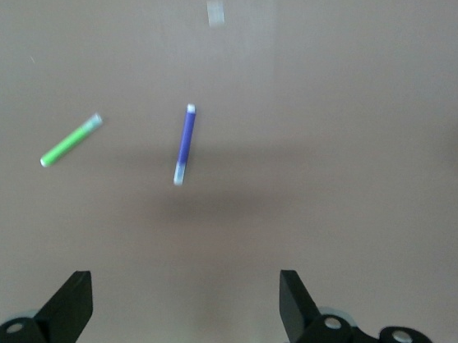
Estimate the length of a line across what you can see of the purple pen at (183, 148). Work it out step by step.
True size ≈ 14.0 cm
Endpoints: (177, 185), (192, 104)
Size in pixels = sqrt((192 - 177)^2 + (185 - 104)^2) = 82 px
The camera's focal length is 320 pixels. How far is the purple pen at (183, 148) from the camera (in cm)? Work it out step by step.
Distance = focal length * true size / size in pixels = 320 * 14.0 / 82 = 54.6 cm
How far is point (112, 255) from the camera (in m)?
0.59
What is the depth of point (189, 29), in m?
0.49
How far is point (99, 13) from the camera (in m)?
0.49
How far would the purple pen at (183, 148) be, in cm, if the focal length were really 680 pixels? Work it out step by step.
Distance = focal length * true size / size in pixels = 680 * 14.0 / 82 = 116.1 cm
